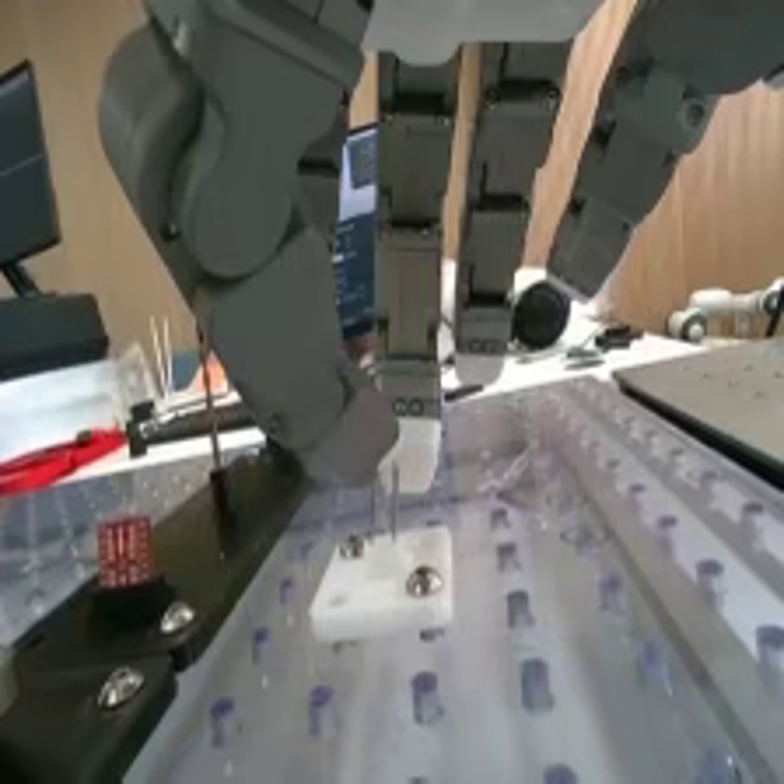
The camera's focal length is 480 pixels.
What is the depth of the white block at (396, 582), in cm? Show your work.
Physical size: about 3.7 cm
Edge pixels: (317, 597), (448, 573)
Size in the image = sqrt((448 - 317)^2 + (597 - 573)^2) = 133 px
Distance from the camera = focal length * physical size / size in the image = 480 * 3.7 / 133 = 13.4 cm
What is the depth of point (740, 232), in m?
2.352
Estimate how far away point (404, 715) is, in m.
0.101
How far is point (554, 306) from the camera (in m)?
0.895
